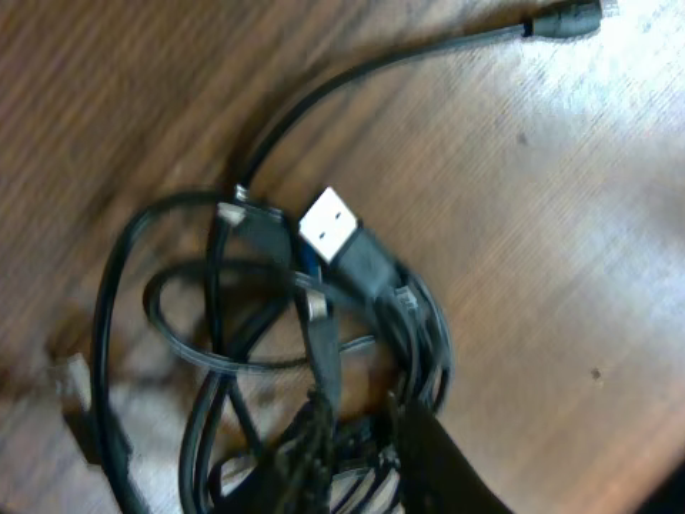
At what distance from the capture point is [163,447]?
0.145 m

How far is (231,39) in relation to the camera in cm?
10.5

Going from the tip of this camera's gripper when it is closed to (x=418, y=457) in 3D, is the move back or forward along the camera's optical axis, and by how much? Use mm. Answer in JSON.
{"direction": "back", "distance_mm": 20}

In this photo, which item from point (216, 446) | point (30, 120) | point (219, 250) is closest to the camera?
point (30, 120)

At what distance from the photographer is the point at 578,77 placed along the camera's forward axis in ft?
0.449

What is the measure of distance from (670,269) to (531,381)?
0.079m

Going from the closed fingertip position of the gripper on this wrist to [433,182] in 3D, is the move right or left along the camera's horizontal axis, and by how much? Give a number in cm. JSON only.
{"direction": "right", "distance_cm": 2.1}

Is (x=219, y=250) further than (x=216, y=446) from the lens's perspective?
No

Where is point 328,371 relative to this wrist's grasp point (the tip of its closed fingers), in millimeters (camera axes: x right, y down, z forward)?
(-10, -1, 39)

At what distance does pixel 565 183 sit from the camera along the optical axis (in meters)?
0.153

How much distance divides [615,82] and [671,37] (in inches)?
0.96

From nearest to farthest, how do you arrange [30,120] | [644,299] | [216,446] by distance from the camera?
[30,120] < [216,446] < [644,299]

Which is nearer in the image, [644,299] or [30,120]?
[30,120]

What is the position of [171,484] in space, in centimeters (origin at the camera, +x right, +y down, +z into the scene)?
(-5.4, 7.3, 15.2)

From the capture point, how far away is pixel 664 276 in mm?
193

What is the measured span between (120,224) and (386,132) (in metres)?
0.070

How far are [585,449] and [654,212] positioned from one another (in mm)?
133

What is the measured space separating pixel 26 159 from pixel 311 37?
0.067m

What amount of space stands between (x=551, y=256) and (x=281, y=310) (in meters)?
0.100

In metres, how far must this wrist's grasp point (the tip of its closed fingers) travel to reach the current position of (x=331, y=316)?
0.040

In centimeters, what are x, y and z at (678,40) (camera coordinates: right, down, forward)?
(11.1, -7.1, 14.3)

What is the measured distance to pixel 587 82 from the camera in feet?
0.454

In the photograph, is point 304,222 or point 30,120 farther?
point 304,222

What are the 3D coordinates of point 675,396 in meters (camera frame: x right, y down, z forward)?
(0.186, 0.078, 0.244)

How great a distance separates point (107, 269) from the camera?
11.5cm

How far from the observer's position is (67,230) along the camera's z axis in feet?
0.364

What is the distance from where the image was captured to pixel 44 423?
0.423 feet
